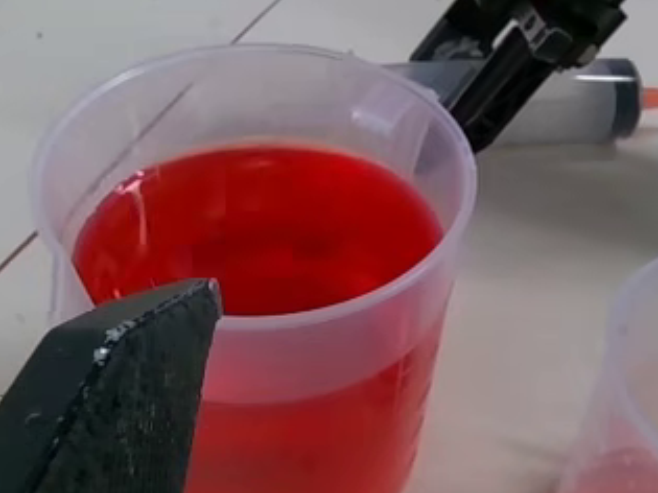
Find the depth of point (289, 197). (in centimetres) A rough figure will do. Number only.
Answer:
22
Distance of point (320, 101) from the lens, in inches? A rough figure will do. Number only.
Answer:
8
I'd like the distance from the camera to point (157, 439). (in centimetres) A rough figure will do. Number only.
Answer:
8
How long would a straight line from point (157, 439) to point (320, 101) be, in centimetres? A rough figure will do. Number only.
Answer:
13
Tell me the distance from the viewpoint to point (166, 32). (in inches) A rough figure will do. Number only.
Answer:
16
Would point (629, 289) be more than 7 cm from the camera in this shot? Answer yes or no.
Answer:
Yes.
